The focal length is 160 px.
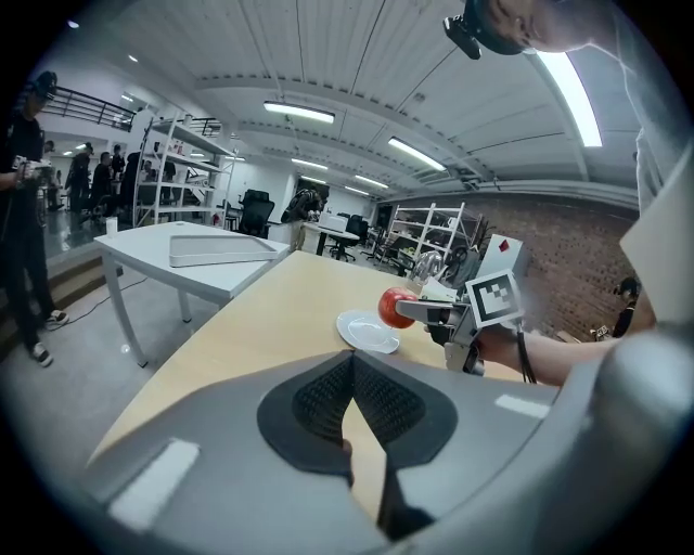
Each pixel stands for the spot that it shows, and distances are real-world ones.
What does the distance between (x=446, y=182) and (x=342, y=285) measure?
4208 millimetres

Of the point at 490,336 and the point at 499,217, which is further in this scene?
the point at 499,217

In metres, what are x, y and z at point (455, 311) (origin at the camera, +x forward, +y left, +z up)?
(0.228, -0.166, -0.061)

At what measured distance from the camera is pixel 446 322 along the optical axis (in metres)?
0.241

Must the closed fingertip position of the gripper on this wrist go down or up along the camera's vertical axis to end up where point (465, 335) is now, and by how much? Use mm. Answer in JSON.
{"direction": "down", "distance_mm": 36}

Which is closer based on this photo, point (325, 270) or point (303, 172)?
point (325, 270)

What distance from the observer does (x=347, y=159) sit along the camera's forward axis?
14.235 feet

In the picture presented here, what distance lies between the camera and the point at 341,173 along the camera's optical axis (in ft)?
15.868

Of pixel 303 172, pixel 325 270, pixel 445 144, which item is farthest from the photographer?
pixel 303 172

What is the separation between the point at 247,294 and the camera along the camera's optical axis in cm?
36.5

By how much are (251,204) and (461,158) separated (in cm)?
362.4

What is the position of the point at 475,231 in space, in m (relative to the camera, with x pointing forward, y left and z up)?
(2.859, -2.594, 0.863)

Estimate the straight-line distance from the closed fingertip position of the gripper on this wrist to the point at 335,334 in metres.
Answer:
0.238

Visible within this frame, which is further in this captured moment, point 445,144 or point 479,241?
point 479,241

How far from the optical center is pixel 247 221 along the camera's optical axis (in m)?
2.248

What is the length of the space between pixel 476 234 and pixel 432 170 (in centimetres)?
184.9

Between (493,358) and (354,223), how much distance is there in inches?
166.31

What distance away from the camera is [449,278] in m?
3.065

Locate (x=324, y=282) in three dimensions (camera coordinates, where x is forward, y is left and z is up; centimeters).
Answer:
(57.0, 8.9, -3.3)

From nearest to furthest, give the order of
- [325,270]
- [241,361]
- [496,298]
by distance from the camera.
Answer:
[496,298]
[241,361]
[325,270]

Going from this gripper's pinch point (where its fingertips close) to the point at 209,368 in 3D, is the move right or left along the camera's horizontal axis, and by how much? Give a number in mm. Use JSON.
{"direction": "left", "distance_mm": 206}

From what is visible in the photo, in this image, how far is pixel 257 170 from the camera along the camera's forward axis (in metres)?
4.714

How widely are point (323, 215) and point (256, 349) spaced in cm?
247.9

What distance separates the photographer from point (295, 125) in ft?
9.488

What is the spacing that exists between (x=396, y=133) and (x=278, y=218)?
14.467ft

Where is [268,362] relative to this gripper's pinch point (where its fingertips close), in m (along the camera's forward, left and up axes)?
(0.110, 0.135, -0.086)

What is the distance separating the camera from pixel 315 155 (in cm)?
444.4
